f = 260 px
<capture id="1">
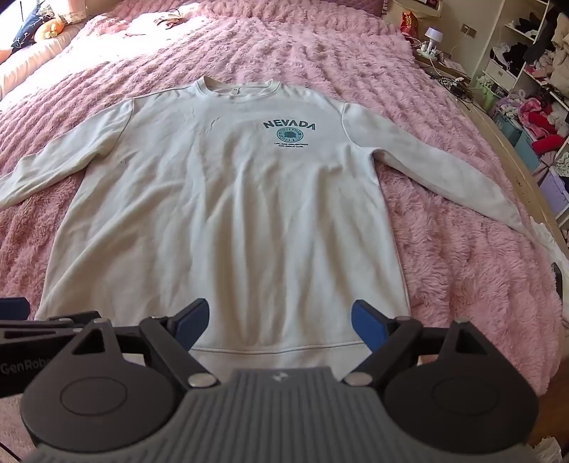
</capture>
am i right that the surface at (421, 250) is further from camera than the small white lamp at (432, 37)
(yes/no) No.
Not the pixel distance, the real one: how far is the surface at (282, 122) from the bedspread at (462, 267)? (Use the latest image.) 35cm.
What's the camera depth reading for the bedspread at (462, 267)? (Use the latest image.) 29cm.
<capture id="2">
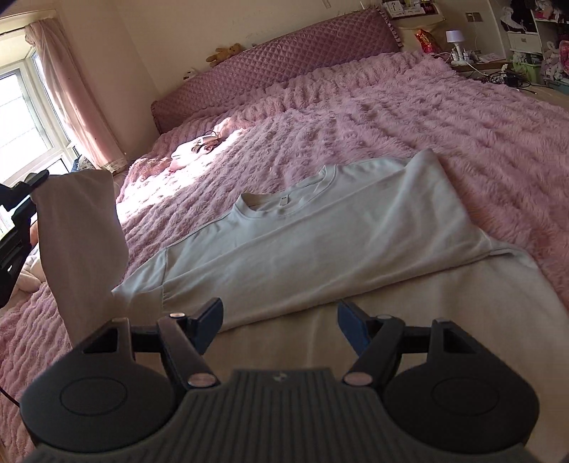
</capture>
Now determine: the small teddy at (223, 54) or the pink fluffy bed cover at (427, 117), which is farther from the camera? The small teddy.
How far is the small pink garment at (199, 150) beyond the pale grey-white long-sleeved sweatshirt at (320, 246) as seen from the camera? 95cm.
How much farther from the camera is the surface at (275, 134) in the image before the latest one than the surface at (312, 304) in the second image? 14cm.
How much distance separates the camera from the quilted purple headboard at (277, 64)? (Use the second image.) 157cm.
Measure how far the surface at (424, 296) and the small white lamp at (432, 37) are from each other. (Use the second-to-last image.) 158cm.
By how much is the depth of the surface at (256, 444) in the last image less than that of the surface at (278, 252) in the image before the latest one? 23cm.
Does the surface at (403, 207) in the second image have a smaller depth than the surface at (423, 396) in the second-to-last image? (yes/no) No.
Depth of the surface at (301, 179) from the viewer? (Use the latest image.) 48cm.
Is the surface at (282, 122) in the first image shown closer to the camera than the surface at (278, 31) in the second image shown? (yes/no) Yes.
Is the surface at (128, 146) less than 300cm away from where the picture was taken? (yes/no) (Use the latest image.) Yes.
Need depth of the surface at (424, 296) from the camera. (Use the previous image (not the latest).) 25cm.
